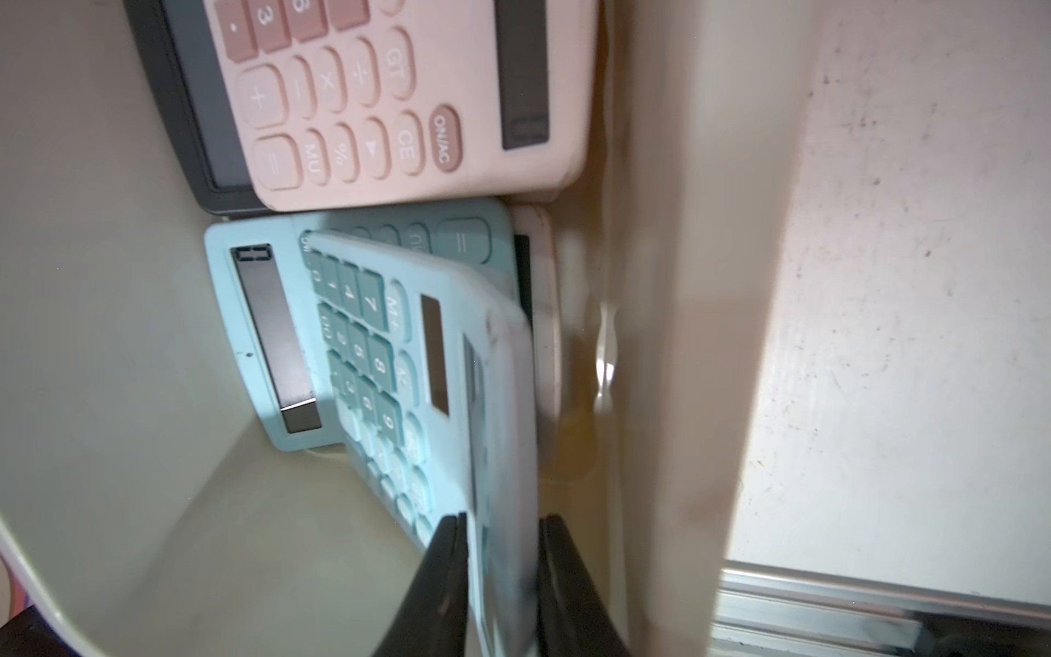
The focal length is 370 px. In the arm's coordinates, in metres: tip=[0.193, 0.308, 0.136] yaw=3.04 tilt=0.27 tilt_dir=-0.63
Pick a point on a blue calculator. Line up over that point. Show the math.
Blue calculator: at (397, 352)
Going straight down, the gripper lands at: (551, 385)
Offset right in the image ≈ -0.047 m
Offset up in the image ≈ 0.030 m
Image right, in the arm's axes = (cos(yaw), sin(yaw)) = (cos(3.04), sin(3.04)) = (-0.995, 0.101)
Image up, in the arm's axes = (-sin(yaw), cos(yaw)) = (-0.101, -0.995)
Move = offset right × image right + offset up × image up = -0.047 × (-0.995, 0.101) + 0.030 × (-0.101, -0.995) = (0.044, -0.035) m
Goal = tip + move = (0.193, 0.308) + (0.044, -0.035) = (0.237, 0.273) m
Distance to move = √(0.044² + (-0.035)²) = 0.056 m
Lined up before moving (within 0.02 m)? 0.056 ≥ 0.02, so no
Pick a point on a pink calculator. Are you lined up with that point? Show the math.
Pink calculator: at (397, 85)
Going straight down, the gripper lands at: (551, 385)
Offset right in the image ≈ -0.050 m
Offset up in the image ≈ 0.109 m
Image right, in the arm's axes = (cos(yaw), sin(yaw)) = (cos(3.04), sin(3.04)) = (-0.995, 0.101)
Image up, in the arm's axes = (-sin(yaw), cos(yaw)) = (-0.101, -0.995)
Move = offset right × image right + offset up × image up = -0.050 × (-0.995, 0.101) + 0.109 × (-0.101, -0.995) = (0.039, -0.114) m
Goal = tip + move = (0.193, 0.308) + (0.039, -0.114) = (0.232, 0.194) m
Distance to move = √(0.039² + (-0.114)²) = 0.120 m
Lined up (within 0.02 m)? 0.120 ≥ 0.02, so no
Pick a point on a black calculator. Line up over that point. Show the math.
Black calculator: at (171, 114)
Going straight down, the gripper lands at: (551, 385)
Offset right in the image ≈ -0.162 m
Offset up in the image ≈ 0.107 m
Image right, in the arm's axes = (cos(yaw), sin(yaw)) = (cos(3.04), sin(3.04)) = (-0.995, 0.101)
Image up, in the arm's axes = (-sin(yaw), cos(yaw)) = (-0.101, -0.995)
Move = offset right × image right + offset up × image up = -0.162 × (-0.995, 0.101) + 0.107 × (-0.101, -0.995) = (0.150, -0.123) m
Goal = tip + move = (0.193, 0.308) + (0.150, -0.123) = (0.343, 0.185) m
Distance to move = √(0.150² + (-0.123)²) = 0.194 m
Lined up before moving (within 0.02 m)? 0.194 ≥ 0.02, so no
